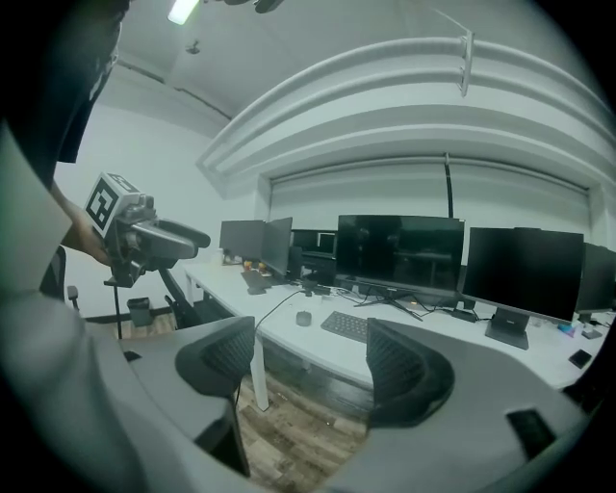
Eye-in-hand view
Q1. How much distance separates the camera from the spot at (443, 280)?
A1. 51.5 centimetres

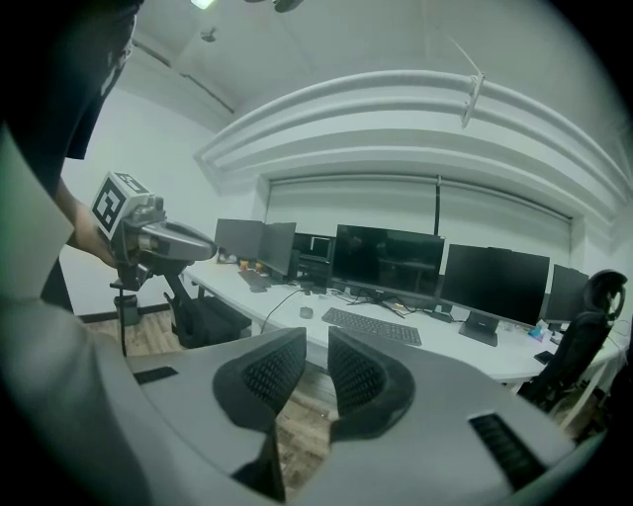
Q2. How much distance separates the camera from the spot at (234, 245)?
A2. 141.6 centimetres

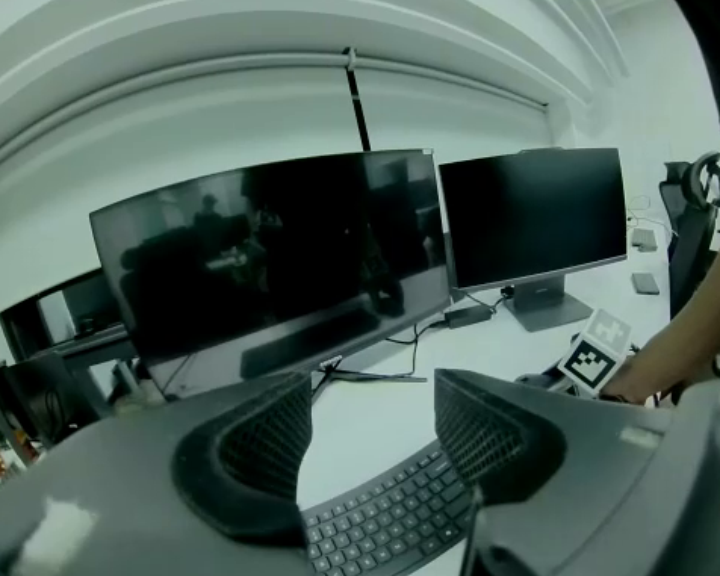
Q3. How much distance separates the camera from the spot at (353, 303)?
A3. 42.4 centimetres

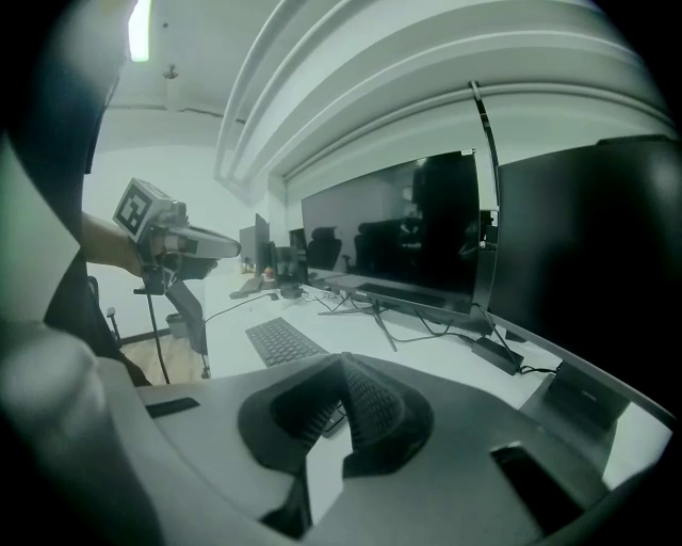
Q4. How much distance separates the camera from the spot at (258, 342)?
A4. 40.5 centimetres

